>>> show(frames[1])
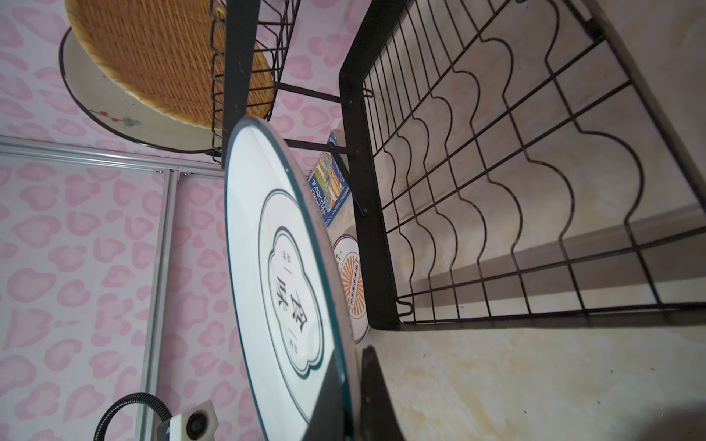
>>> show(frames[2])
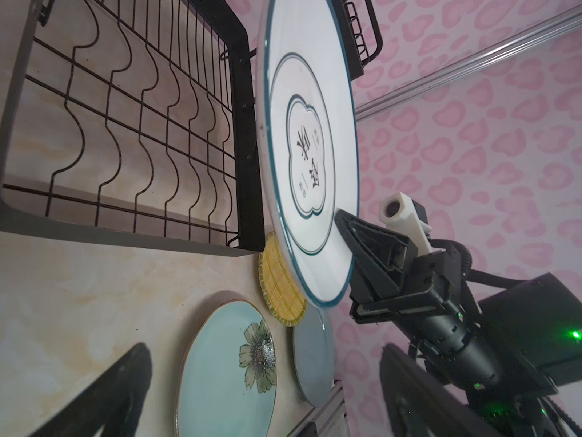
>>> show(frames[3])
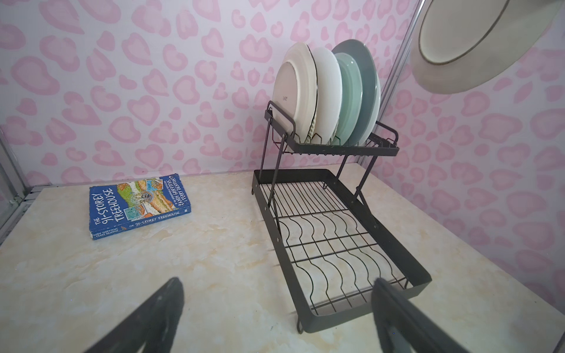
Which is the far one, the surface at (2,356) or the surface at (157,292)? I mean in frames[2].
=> The surface at (157,292).
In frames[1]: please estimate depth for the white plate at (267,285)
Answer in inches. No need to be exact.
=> 7 inches.
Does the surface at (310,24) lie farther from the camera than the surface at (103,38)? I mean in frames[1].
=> Yes.
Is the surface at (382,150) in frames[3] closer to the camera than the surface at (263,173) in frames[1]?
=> No.
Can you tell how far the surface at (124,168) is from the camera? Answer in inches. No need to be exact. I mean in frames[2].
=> 10 inches.
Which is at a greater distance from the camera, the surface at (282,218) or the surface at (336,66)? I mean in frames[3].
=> The surface at (282,218).
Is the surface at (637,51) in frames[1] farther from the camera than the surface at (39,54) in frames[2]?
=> No.
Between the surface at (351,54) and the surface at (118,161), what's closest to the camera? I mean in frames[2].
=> The surface at (118,161).
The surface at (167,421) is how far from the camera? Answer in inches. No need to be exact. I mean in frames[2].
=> 10 inches.
